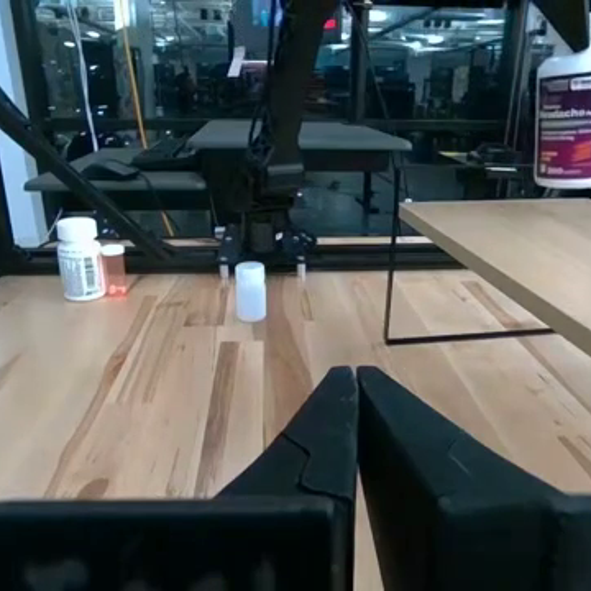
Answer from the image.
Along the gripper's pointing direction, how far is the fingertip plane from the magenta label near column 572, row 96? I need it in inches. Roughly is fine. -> Approx. 14 in.
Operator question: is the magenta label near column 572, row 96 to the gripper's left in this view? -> No
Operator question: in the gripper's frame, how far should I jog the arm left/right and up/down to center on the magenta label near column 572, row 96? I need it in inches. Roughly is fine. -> Right 8 in, up 2 in.
